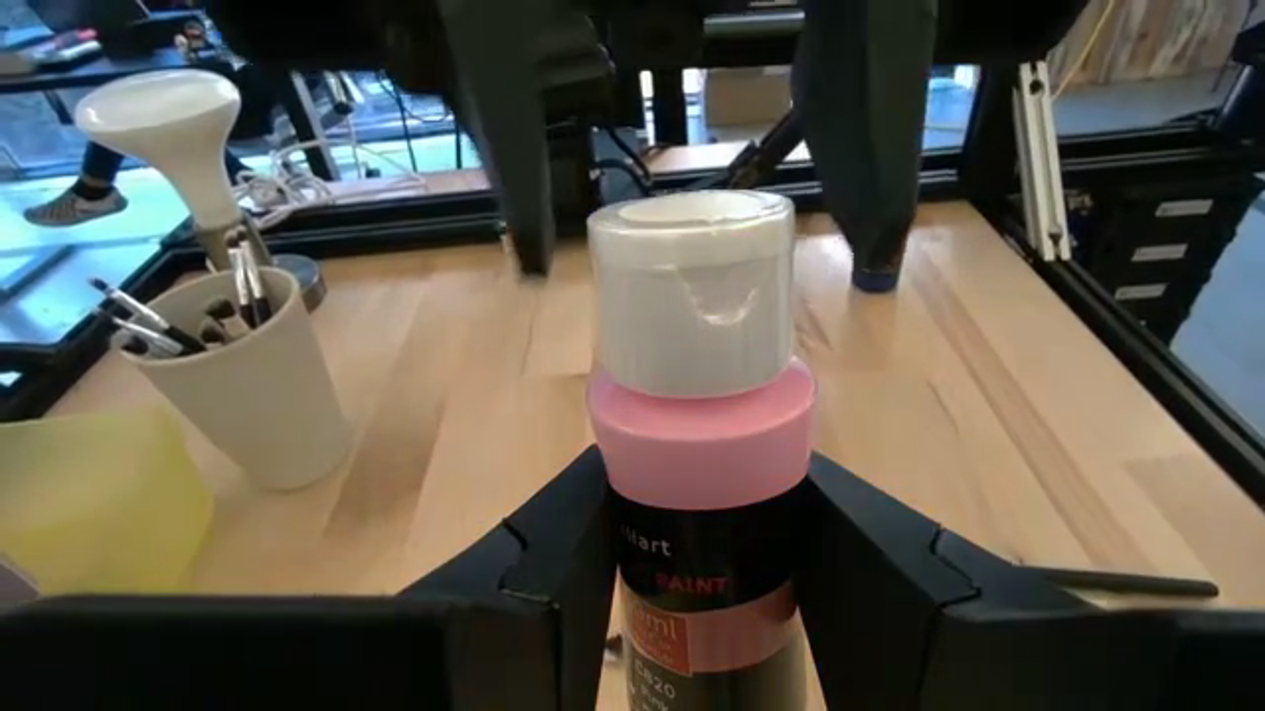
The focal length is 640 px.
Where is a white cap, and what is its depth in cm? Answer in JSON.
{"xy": [692, 247], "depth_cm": 7.3}
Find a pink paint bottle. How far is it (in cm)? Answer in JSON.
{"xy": [700, 386], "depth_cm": 7.9}
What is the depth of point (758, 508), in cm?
8.3
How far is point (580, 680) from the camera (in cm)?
7.3
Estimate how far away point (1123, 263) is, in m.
0.58
